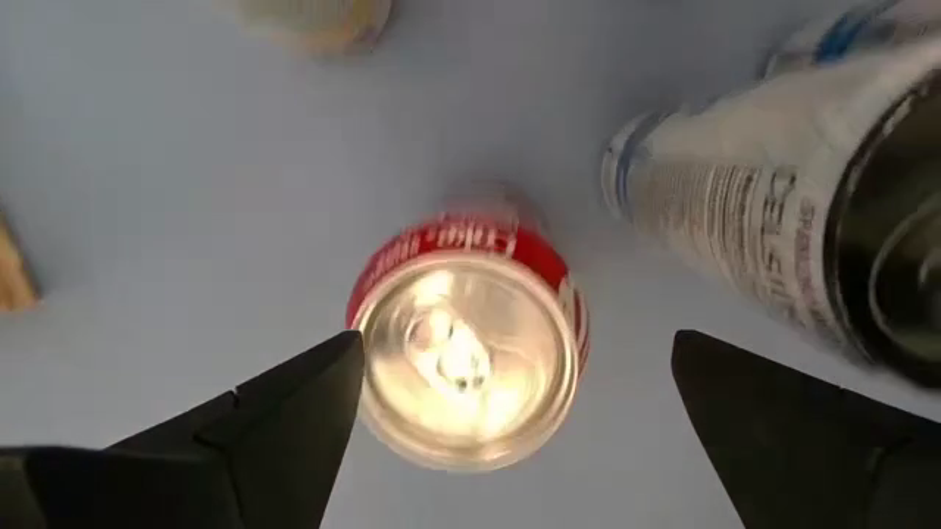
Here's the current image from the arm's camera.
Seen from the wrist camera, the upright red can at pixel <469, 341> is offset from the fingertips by 0.4 in left.
